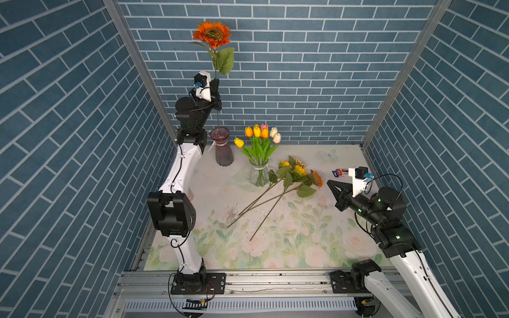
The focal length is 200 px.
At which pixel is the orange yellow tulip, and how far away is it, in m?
(257, 130), 0.859 m
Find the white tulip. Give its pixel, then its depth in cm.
(273, 131), 86.7 cm
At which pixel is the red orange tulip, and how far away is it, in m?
(264, 132), 0.844 m
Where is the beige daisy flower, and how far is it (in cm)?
(297, 161), 106.7 cm
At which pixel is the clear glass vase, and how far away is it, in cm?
(259, 176), 101.6 cm
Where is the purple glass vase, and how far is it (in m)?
(224, 158), 1.084 m
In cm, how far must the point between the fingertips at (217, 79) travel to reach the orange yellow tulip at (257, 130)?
25.9
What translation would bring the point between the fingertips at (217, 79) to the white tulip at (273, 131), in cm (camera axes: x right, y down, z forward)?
21.1, 16.8, 15.2
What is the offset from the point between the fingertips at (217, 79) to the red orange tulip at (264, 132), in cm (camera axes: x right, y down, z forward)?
17.0, 17.4, 12.9
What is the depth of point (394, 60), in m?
0.88
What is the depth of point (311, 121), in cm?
113.3
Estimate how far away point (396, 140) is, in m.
0.98
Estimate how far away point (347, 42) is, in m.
0.82
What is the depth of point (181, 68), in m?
0.90
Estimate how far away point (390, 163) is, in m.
1.03
